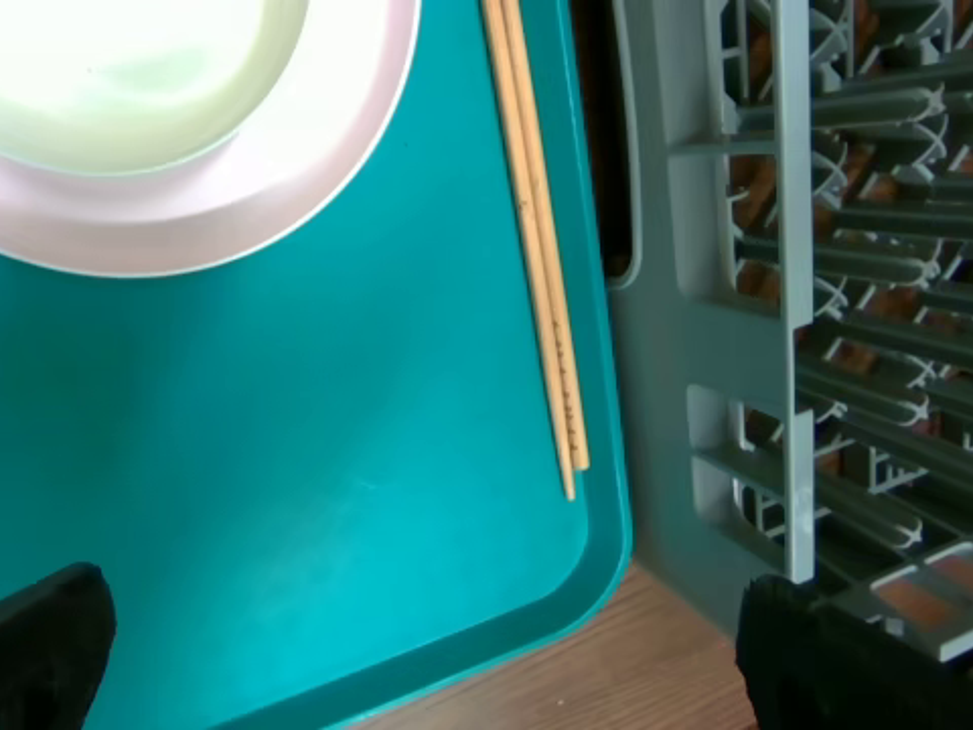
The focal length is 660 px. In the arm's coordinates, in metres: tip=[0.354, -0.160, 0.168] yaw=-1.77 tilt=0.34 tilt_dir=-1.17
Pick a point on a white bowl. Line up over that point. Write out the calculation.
White bowl: at (98, 88)
Where the gripper would land: (300, 340)
Gap right in the picture ~ -0.062 m
Gap up in the picture ~ 0.088 m
Picture right, in the arm's axes = (cos(yaw), sin(yaw)) = (cos(-1.77), sin(-1.77)) = (-0.198, -0.980)
Picture up, in the arm's axes = (-sin(yaw), cos(yaw)) = (0.980, -0.198)
Move = gap right * picture right + gap up * picture up = -0.062 * (-0.198, -0.980) + 0.088 * (0.980, -0.198) = (0.099, 0.043) m
New position = tip + move = (0.354, -0.160) + (0.099, 0.043) = (0.453, -0.117) m
Length of the move = sqrt(0.099**2 + 0.043**2) = 0.108 m
Already lined up (within 0.02 m)? 0.108 >= 0.02, so no
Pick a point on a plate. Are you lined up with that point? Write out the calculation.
Plate: at (171, 222)
Where the gripper would land: (300, 340)
Gap right in the picture ~ -0.043 m
Gap up in the picture ~ 0.045 m
Picture right, in the arm's axes = (cos(yaw), sin(yaw)) = (cos(-1.77), sin(-1.77)) = (-0.198, -0.980)
Picture up, in the arm's axes = (-sin(yaw), cos(yaw)) = (0.980, -0.198)
Move = gap right * picture right + gap up * picture up = -0.043 * (-0.198, -0.980) + 0.045 * (0.980, -0.198) = (0.053, 0.033) m
New position = tip + move = (0.354, -0.160) + (0.053, 0.033) = (0.407, -0.127) m
Length of the move = sqrt(0.053**2 + 0.033**2) = 0.062 m
Lined up (within 0.02 m)? 0.062 >= 0.02, so no
